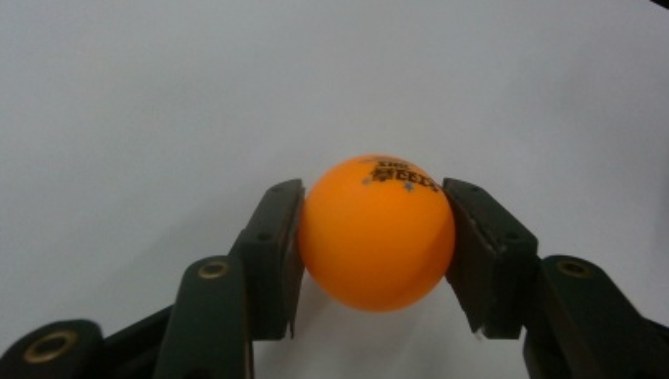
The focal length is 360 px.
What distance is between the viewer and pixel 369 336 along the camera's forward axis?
12.4cm

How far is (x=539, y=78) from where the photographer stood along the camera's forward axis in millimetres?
211

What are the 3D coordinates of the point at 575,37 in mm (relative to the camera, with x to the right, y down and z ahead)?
(166, -105, 241)

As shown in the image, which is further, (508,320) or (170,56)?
(170,56)

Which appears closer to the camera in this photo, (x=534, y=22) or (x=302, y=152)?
(x=302, y=152)

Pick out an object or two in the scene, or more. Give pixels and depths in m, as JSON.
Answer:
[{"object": "ball", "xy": [376, 233], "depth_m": 0.067}]

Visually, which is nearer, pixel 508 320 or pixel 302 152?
pixel 508 320

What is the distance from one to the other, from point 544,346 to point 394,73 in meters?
0.156

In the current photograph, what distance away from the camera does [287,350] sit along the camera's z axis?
0.117 meters

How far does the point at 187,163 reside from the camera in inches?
5.65

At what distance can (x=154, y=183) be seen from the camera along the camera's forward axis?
0.450 feet

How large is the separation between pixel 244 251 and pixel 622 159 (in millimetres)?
212

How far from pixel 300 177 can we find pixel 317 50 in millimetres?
79

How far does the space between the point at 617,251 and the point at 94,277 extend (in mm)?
211

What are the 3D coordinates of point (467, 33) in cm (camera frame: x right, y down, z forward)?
(8.3, -9.7, 22.0)

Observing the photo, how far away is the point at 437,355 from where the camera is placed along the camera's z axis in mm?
124

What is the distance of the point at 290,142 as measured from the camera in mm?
157

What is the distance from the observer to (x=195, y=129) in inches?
5.98
